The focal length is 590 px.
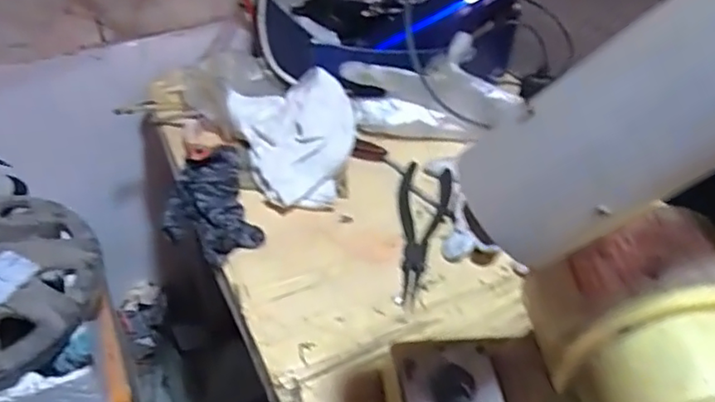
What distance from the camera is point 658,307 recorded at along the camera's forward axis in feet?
1.010

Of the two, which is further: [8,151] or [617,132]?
[8,151]

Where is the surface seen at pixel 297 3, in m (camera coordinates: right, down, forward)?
(-0.077, -0.253, 0.763)

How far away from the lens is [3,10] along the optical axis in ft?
2.299

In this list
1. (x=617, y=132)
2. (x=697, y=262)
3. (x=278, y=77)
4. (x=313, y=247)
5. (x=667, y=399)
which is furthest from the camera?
(x=278, y=77)

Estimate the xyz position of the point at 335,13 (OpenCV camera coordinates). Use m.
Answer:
(-0.027, -0.230, 0.730)

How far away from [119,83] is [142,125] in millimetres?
63

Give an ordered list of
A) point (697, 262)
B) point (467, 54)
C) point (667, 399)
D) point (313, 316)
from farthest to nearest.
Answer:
point (467, 54) > point (313, 316) > point (697, 262) > point (667, 399)

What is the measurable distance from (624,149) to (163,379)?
97.4 centimetres

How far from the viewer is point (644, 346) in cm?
30.8

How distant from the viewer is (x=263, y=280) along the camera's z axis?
0.564 m

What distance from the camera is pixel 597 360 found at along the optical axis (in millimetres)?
325

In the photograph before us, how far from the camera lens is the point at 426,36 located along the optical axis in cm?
72.9

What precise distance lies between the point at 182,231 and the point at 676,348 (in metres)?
0.451

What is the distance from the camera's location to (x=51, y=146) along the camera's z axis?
81.7 centimetres

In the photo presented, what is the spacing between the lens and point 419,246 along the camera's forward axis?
61.1 centimetres

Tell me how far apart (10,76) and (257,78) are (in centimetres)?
31.1

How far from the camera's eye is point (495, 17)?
725mm

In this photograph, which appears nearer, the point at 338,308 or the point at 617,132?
the point at 617,132

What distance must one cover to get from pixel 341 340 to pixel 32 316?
370 millimetres

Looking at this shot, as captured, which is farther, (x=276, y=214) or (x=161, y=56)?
(x=161, y=56)

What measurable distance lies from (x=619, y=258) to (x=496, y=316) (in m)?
0.246

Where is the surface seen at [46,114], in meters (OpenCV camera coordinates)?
(-0.413, -0.115, 0.787)
